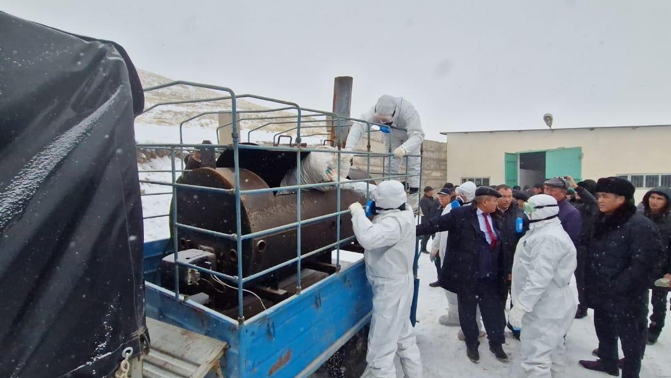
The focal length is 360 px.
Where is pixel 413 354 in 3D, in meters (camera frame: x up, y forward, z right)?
(-1.54, 3.29, 0.73)

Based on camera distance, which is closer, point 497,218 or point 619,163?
point 497,218

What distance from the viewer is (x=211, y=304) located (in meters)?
3.04

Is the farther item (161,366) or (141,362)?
(161,366)

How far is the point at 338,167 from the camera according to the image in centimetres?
298

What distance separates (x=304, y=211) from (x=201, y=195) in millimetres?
864

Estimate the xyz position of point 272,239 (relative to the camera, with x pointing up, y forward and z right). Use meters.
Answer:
(-0.40, 2.86, -0.49)

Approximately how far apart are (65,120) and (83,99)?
12 cm

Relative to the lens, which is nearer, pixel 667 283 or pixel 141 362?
pixel 141 362

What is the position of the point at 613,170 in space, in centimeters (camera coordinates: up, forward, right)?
(75, 1406, 1128)

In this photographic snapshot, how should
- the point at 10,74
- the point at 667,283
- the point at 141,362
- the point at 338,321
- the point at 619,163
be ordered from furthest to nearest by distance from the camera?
the point at 619,163 > the point at 667,283 > the point at 338,321 > the point at 141,362 > the point at 10,74

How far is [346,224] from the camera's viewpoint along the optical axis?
3785 millimetres

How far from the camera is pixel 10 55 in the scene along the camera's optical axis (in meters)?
1.27

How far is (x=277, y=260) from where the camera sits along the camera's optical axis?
297 centimetres

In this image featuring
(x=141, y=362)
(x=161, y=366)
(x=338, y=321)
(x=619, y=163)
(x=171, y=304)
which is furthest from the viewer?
(x=619, y=163)

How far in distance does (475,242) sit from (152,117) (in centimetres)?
2458

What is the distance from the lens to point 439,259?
5.17 m

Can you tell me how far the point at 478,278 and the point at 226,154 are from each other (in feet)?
9.95

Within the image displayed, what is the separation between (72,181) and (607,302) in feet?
14.8

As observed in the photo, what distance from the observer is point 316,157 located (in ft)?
10.2

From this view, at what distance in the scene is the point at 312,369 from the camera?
2.78m

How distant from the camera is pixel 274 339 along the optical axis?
239cm

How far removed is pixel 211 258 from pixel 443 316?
12.2ft
